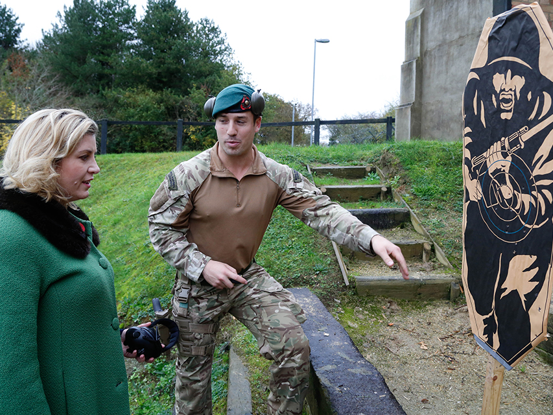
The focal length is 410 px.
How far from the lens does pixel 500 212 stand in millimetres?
2226

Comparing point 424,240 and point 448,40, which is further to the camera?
point 448,40

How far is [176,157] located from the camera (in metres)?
11.1

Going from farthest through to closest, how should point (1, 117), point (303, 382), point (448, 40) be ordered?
point (1, 117), point (448, 40), point (303, 382)

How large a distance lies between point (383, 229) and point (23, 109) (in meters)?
17.6

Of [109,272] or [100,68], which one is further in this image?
[100,68]

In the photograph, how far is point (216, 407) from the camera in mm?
3172

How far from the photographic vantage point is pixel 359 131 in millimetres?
23911

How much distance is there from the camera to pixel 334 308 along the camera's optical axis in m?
4.31

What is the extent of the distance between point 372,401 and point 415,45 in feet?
31.1

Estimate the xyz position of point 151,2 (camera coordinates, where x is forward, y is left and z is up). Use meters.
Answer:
(24.44, 7.53, 12.35)

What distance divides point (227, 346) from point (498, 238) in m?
2.66

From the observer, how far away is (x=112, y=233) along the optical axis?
7.44 m

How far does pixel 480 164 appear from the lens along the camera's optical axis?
2.42m

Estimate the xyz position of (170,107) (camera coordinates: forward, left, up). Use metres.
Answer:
(21.80, 5.71, 5.38)

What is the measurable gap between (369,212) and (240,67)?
74.3 feet

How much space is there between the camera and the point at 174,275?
5151mm

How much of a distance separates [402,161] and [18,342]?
6.59 meters

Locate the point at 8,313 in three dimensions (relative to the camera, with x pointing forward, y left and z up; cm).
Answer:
(128, 85, -33)

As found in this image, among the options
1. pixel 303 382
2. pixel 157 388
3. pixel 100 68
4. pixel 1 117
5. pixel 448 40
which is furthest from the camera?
pixel 100 68

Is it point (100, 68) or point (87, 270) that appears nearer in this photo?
point (87, 270)

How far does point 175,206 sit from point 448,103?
8.28 metres

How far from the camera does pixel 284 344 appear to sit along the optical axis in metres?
2.41
